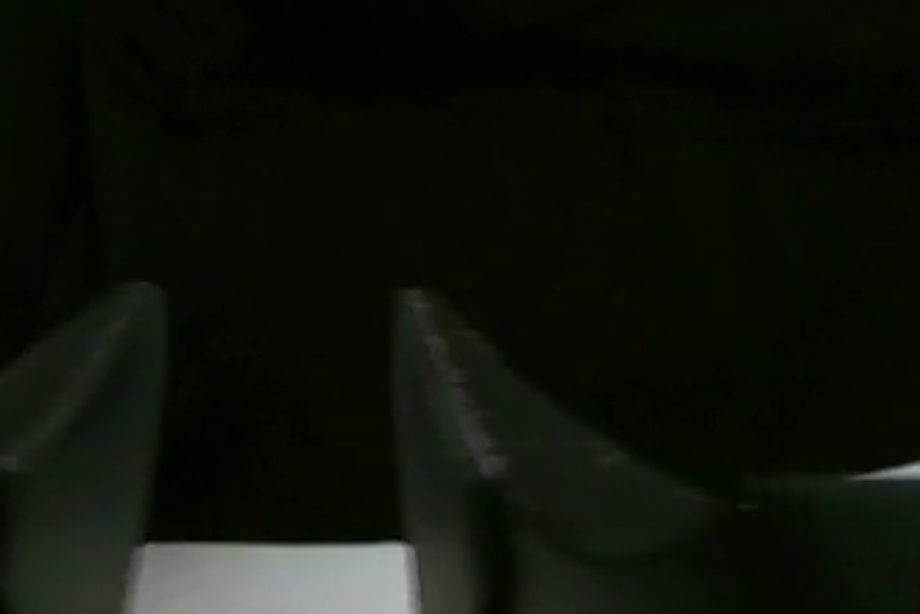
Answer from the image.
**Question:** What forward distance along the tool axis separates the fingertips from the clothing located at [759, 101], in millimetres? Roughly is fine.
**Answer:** 110

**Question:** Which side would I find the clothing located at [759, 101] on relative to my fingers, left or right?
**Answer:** right

